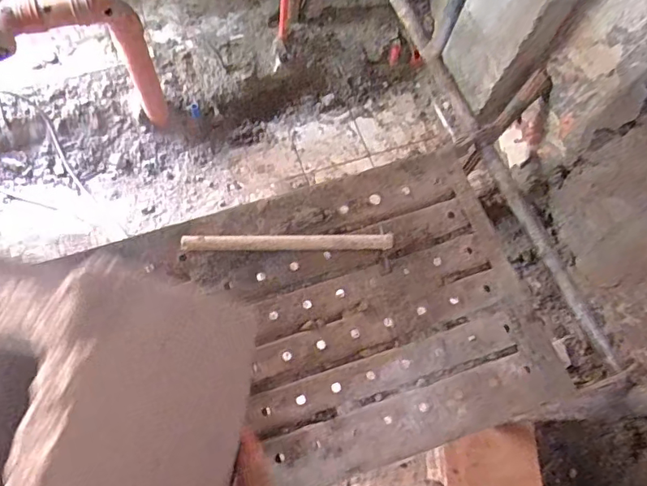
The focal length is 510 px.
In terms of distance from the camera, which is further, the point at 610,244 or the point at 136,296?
the point at 610,244

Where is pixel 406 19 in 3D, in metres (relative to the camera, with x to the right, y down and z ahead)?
(0.143, -0.390, 0.907)

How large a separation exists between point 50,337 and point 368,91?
1480mm

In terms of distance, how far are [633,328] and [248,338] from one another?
1.244 meters

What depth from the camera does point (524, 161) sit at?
143.4 centimetres

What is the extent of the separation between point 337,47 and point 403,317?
1053 millimetres

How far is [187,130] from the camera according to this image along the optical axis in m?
1.432

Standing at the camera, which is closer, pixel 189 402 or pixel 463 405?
pixel 189 402

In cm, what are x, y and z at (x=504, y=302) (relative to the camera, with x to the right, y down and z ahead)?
(25.5, 8.5, 74.9)

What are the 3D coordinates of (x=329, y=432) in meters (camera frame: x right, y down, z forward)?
(0.008, 0.249, 0.675)

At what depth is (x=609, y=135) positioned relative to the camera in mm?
1178

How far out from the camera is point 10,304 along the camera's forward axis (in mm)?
187

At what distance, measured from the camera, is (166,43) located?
4.665 feet

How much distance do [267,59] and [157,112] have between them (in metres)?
0.349

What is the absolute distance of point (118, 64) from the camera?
1374 millimetres

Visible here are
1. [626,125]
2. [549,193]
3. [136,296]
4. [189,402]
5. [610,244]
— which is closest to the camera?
[136,296]

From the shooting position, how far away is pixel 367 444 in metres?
0.669

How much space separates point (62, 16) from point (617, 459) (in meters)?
1.584

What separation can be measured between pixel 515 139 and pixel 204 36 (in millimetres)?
903

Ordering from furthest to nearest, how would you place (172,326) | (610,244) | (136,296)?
1. (610,244)
2. (172,326)
3. (136,296)

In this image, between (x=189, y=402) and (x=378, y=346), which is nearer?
(x=189, y=402)

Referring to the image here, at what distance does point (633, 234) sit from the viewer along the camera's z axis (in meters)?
1.206

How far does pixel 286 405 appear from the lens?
0.688m
